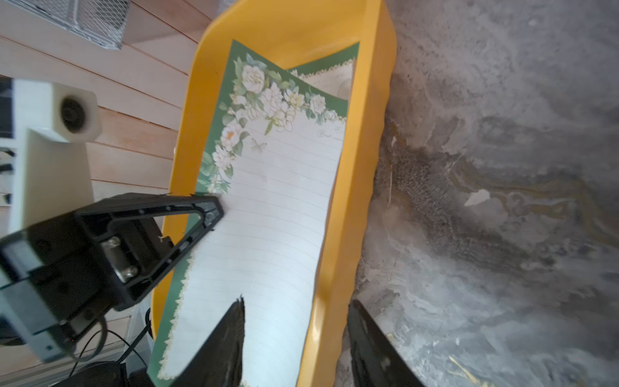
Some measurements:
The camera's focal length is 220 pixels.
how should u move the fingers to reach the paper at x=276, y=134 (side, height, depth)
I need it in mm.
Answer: Go 17 millimetres to the left, 51 millimetres up and 98 millimetres forward.
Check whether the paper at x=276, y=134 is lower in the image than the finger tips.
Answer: No.
